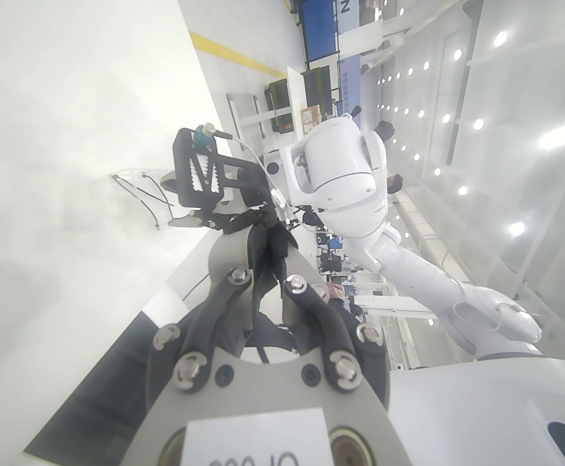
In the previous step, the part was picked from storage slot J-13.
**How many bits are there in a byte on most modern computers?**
Eight

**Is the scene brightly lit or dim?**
Brightly lit

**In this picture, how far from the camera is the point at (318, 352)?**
approximately 68 millimetres

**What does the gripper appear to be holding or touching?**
It seems to be gripping a small teal and clear object with a thin white cable or tube attached.

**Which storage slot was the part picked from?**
J-13

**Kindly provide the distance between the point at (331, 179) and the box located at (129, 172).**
approximately 298 millimetres

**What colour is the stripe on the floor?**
Yellow

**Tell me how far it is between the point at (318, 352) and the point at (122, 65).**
approximately 447 millimetres

